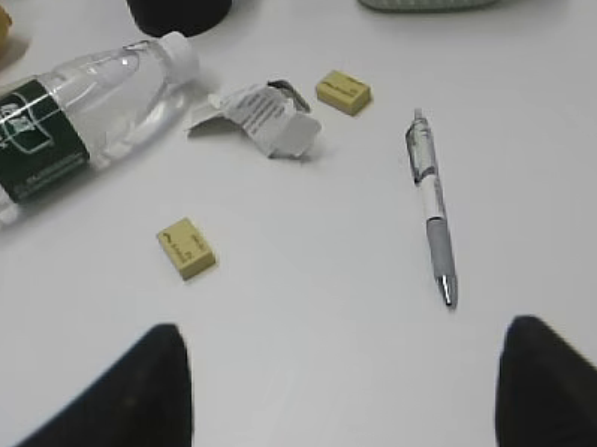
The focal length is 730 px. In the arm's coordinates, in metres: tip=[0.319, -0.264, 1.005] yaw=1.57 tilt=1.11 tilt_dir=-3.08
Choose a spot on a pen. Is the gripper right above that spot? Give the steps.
Pen: pixel (421, 150)
Going straight down, the gripper lands: below the image
Offset right in the image ≈ 0.024 m
Offset up in the image ≈ 0.260 m
Image right, in the arm's axes = (cos(yaw), sin(yaw)) = (cos(1.57), sin(1.57)) = (0.001, 1.000)
Image up, in the arm's axes = (-sin(yaw), cos(yaw)) = (-1.000, 0.001)
Move = offset right * image right + offset up * image up = 0.024 * (0.001, 1.000) + 0.260 * (-1.000, 0.001) = (-0.260, 0.024) m
Goal = tip + move = (0.319, -0.264) + (-0.260, 0.024) = (0.059, -0.240) m
Length of the move = sqrt((-0.260)^2 + 0.024^2) = 0.261 m
Lined up (within 0.02 m)? 0.261 >= 0.02, so no
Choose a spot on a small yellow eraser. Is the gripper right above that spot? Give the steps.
Small yellow eraser: pixel (186, 244)
Going straight down, the gripper lands: below the image
Offset right in the image ≈ -0.115 m
Offset up in the image ≈ 0.199 m
Image right, in the arm's axes = (cos(yaw), sin(yaw)) = (cos(1.57), sin(1.57)) = (0.001, 1.000)
Image up, in the arm's axes = (-sin(yaw), cos(yaw)) = (-1.000, 0.001)
Move = offset right * image right + offset up * image up = -0.115 * (0.001, 1.000) + 0.199 * (-1.000, 0.001) = (-0.199, -0.115) m
Goal = tip + move = (0.319, -0.264) + (-0.199, -0.115) = (0.120, -0.379) m
Length of the move = sqrt((-0.199)^2 + (-0.115)^2) = 0.230 m
Lined up (within 0.02 m)? 0.230 >= 0.02, so no
